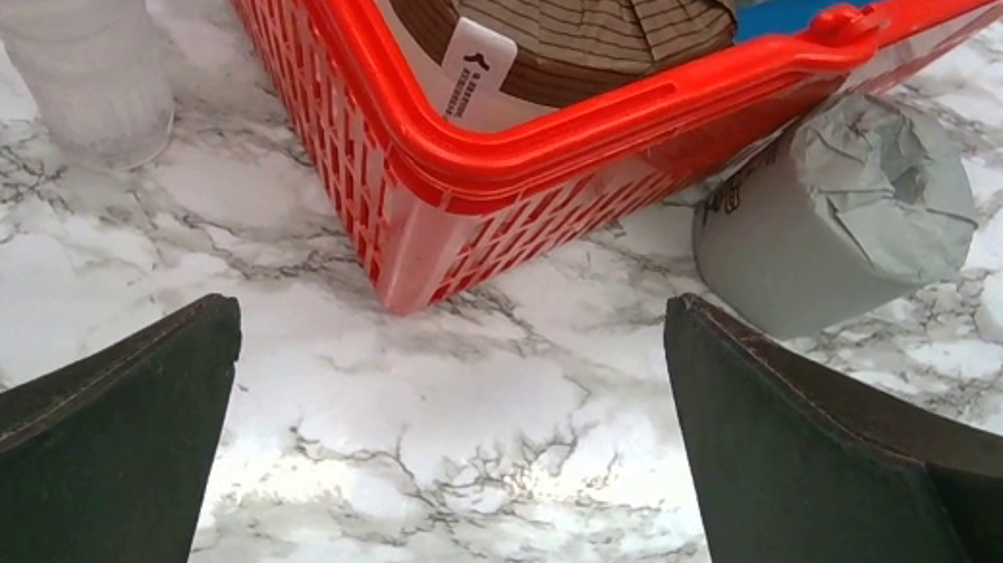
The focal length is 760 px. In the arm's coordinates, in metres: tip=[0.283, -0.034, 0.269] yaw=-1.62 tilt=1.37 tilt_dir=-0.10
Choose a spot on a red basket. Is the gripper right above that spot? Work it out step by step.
Red basket: pixel (444, 207)
Going straight down, the gripper lands at: (350, 491)
Gap right in the image ~ 0.004 m
Gap up in the image ~ 0.040 m
Image right, in the arm's axes = (cos(yaw), sin(yaw)) = (cos(-1.62), sin(-1.62)) = (-0.049, -0.999)
Image up, in the arm's axes = (-sin(yaw), cos(yaw)) = (0.999, -0.049)
Move = gap right * image right + gap up * image up = 0.004 * (-0.049, -0.999) + 0.040 * (0.999, -0.049) = (0.040, -0.006) m
New position = tip + move = (0.283, -0.034) + (0.040, -0.006) = (0.323, -0.040) m
Distance to move = sqrt(0.040**2 + (-0.006)**2) = 0.040 m
Lined up (within 0.02 m)? 0.040 >= 0.02, so no
